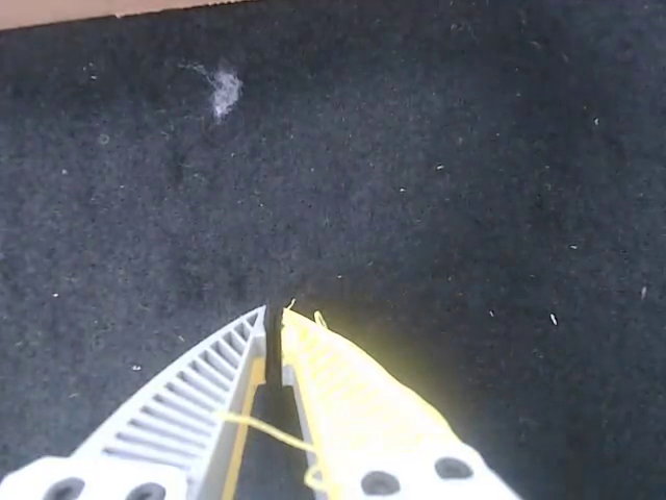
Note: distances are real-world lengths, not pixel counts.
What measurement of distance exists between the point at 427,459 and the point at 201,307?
0.098 metres

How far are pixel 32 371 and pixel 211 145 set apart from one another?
0.096 metres

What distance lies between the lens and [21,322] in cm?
15.8

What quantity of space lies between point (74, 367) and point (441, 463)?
0.416ft

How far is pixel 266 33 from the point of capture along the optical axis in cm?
17.4

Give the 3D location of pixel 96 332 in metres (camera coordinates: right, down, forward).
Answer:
(-0.078, 0.028, 0.156)

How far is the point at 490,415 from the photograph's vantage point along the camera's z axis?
144mm

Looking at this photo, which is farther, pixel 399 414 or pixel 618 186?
pixel 618 186

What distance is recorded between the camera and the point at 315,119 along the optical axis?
16.6cm

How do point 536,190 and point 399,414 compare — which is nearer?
point 399,414

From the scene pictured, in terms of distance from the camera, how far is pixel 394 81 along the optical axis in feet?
0.547

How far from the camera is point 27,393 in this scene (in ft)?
0.503

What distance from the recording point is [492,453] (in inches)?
5.59

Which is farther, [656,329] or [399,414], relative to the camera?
[656,329]

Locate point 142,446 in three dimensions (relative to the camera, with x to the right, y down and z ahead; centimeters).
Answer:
(-3.5, 3.6, 8.6)

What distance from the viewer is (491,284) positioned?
151mm

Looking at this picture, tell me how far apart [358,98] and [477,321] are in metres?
0.086

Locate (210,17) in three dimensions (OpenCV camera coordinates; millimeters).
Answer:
(-46, -86, 176)

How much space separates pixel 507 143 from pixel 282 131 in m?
0.077

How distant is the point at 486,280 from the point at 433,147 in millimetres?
48

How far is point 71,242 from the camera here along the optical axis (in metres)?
0.163
